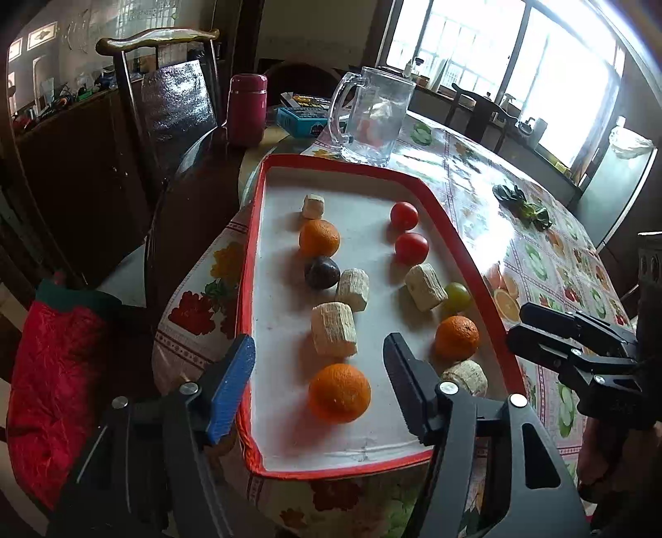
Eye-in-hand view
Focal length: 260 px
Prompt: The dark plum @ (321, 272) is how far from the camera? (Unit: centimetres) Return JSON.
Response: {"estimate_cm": 18.5}

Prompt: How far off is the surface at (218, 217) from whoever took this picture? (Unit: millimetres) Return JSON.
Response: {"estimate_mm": 274}

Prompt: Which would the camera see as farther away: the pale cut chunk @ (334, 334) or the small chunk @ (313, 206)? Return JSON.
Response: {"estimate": "small chunk"}

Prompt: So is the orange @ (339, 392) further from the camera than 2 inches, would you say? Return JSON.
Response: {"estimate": true}

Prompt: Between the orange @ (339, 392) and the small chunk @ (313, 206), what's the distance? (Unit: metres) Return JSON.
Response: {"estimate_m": 0.171}

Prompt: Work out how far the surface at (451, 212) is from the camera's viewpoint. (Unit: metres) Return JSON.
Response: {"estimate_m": 0.331}

